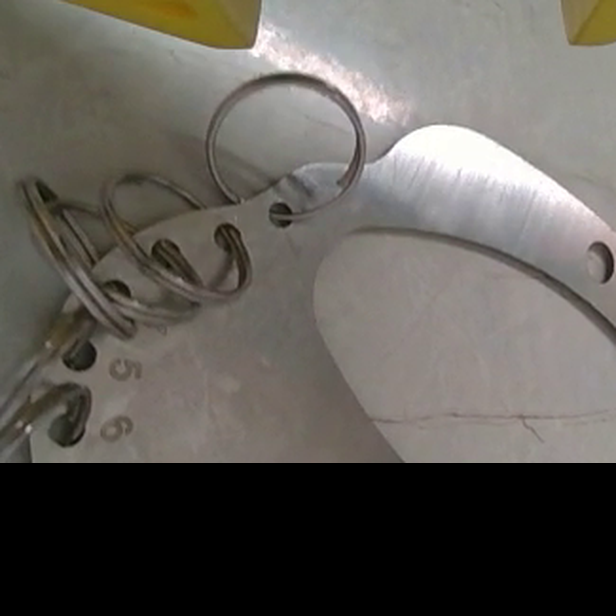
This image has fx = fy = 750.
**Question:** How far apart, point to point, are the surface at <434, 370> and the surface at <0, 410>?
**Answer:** 2.7 in

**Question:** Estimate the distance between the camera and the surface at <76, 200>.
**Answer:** 4.2 in

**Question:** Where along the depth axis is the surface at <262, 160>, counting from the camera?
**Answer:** 4.7 in

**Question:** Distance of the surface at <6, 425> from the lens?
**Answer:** 3.9 in

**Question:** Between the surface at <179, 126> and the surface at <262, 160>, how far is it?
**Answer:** 0.5 in

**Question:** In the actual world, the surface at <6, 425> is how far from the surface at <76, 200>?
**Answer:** 1.2 in

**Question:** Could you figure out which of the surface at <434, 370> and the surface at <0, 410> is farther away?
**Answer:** The surface at <434, 370>

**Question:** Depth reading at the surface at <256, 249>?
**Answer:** 4.6 in

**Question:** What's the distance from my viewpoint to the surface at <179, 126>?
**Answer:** 4.5 in

